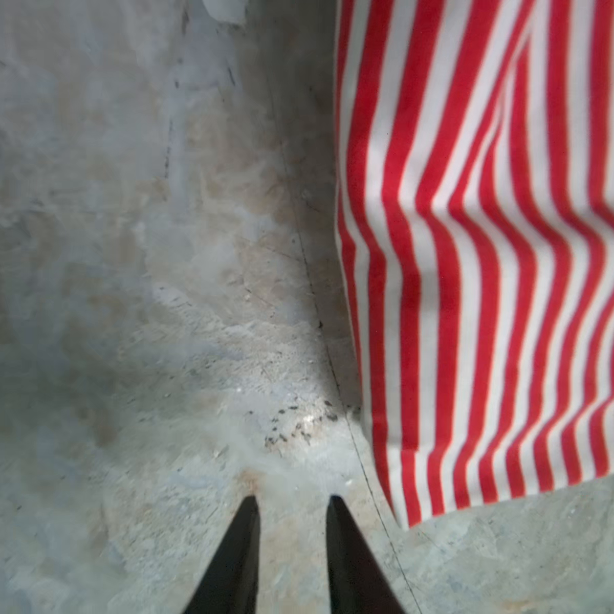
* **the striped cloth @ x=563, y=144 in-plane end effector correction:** right 8.1 cm; up 8.4 cm
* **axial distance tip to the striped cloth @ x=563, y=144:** 5.0 cm
